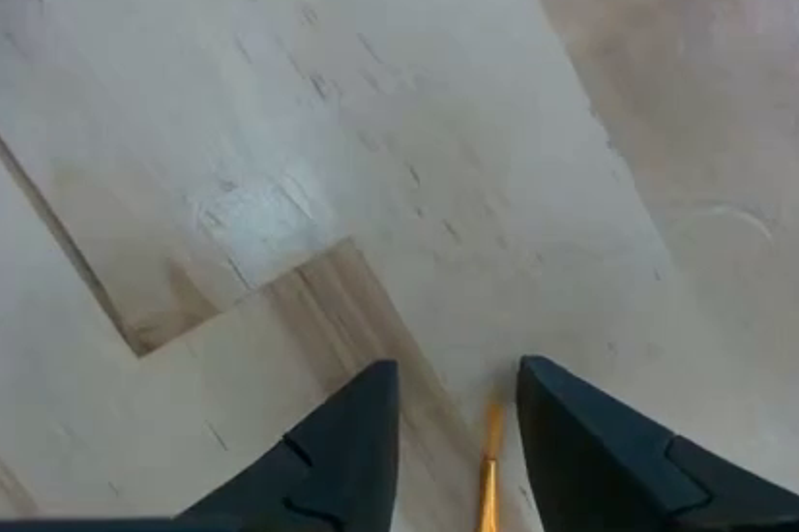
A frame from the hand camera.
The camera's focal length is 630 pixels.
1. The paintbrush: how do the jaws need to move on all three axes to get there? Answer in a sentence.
That's 0.1 inches to the right, 0.7 inches down and 0.5 inches back.
